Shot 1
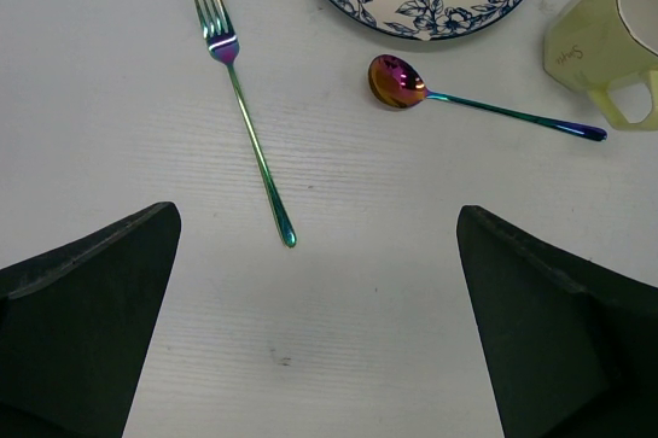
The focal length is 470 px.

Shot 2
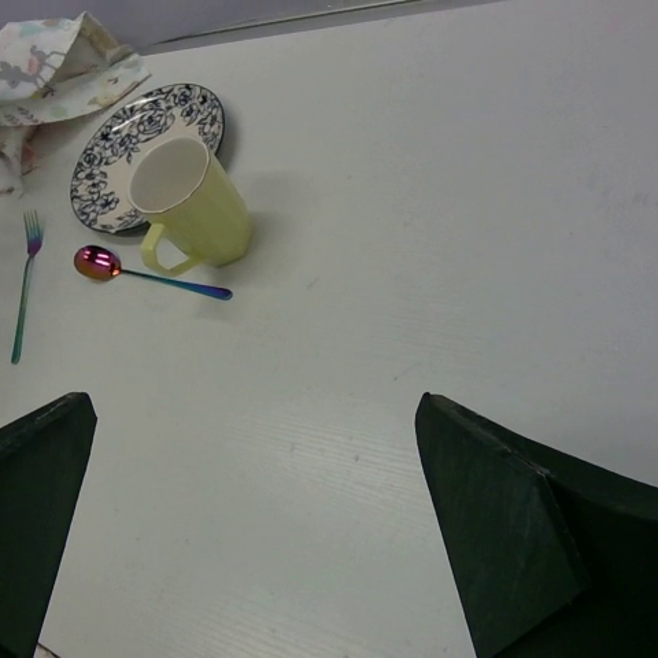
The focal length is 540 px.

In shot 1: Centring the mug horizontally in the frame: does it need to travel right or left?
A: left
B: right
A
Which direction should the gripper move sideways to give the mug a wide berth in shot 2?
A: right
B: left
A
